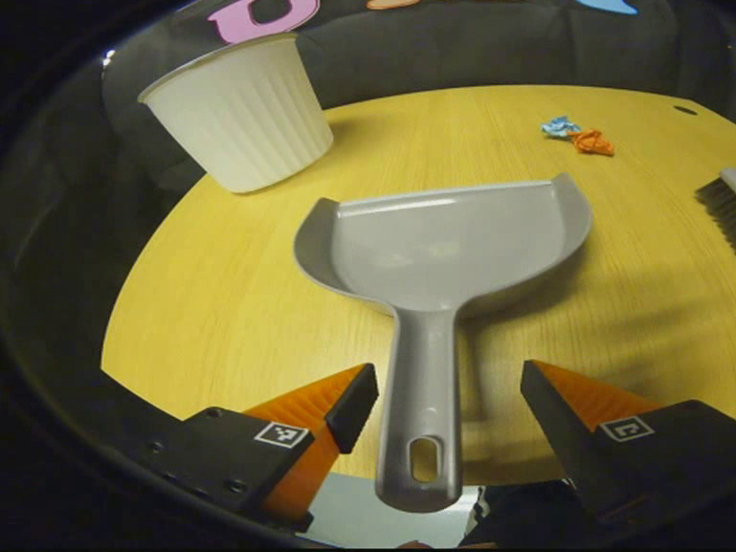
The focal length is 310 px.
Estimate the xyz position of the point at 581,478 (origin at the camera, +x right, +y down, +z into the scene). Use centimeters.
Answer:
(5.7, 7.2, 5.5)

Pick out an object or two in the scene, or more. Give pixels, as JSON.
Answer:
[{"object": "grey dustpan", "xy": [444, 238]}, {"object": "white ribbed garbage bin", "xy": [243, 122]}]

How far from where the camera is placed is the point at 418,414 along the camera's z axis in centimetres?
12.7

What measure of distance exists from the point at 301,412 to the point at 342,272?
152 mm

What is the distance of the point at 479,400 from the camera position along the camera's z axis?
0.147m

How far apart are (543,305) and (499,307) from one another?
1.21 inches

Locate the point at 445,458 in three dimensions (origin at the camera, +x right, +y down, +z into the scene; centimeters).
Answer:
(2.6, 8.6, 10.2)

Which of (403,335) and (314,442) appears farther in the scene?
(403,335)

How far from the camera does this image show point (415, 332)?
16.0 centimetres

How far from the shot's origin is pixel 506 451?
0.124 m

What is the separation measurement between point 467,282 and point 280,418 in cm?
15.1

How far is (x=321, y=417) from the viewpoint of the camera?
9.8 centimetres

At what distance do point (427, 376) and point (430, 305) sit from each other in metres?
0.066

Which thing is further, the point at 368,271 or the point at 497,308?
the point at 368,271

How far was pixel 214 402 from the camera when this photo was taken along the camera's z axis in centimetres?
20.4

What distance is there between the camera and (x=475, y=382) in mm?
155

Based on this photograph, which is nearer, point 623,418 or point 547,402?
point 623,418

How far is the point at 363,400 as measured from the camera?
5.00 inches
